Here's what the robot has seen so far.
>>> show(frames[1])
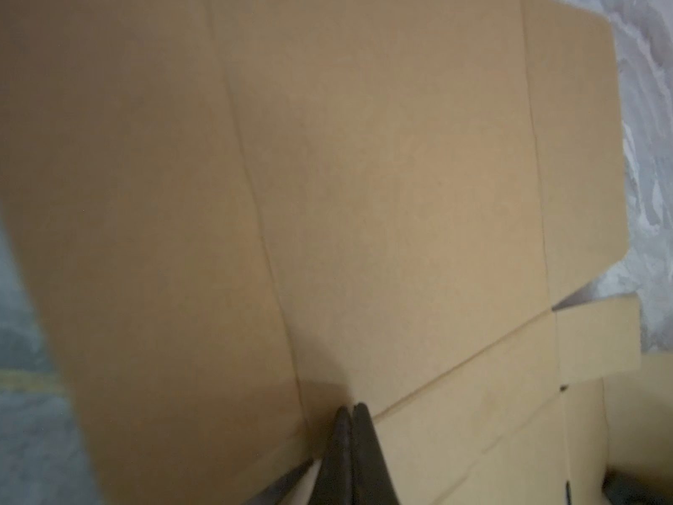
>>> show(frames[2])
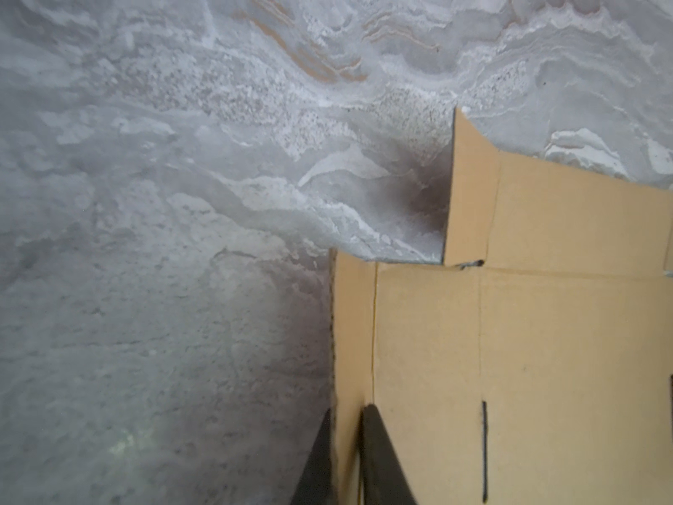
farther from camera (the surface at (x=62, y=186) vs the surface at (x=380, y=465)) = surface at (x=62, y=186)
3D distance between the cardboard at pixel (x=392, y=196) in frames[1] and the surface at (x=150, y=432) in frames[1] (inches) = 3.7
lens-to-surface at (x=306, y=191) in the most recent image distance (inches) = 4.3
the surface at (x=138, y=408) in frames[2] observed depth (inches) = 3.5
